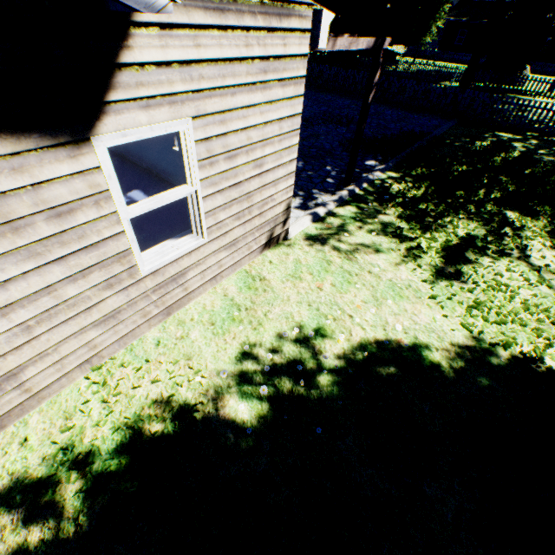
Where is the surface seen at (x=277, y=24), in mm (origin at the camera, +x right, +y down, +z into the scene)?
(-5, -2943, 3230)

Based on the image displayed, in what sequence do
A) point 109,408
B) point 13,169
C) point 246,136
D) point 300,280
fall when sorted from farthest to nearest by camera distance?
point 300,280, point 246,136, point 109,408, point 13,169

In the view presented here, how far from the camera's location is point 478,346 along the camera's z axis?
164 inches

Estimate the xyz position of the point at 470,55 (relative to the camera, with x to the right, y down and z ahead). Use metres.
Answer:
(27.92, -32.19, 40.16)

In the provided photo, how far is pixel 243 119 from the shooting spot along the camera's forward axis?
350 centimetres

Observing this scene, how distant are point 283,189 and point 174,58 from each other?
8.67ft

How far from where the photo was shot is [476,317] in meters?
4.49

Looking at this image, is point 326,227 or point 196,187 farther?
point 326,227

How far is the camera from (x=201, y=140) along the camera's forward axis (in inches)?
125

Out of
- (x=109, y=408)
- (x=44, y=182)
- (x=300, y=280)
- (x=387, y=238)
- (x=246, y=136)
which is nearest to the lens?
(x=44, y=182)

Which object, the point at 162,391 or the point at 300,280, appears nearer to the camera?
the point at 162,391

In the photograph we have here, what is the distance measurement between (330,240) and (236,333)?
9.87 feet

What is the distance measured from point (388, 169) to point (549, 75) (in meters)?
47.1

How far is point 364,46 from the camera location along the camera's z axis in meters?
5.30

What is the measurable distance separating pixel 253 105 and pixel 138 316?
10.3 ft

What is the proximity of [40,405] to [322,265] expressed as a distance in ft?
14.7

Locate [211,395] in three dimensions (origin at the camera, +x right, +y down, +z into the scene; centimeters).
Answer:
(-81, 144, 339)

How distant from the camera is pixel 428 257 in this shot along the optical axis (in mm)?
5688

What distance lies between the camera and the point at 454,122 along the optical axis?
1405 centimetres

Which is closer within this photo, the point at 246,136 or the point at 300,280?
the point at 246,136

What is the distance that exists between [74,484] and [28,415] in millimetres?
1020

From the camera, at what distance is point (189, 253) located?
3.88 m

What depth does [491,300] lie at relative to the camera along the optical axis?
483cm
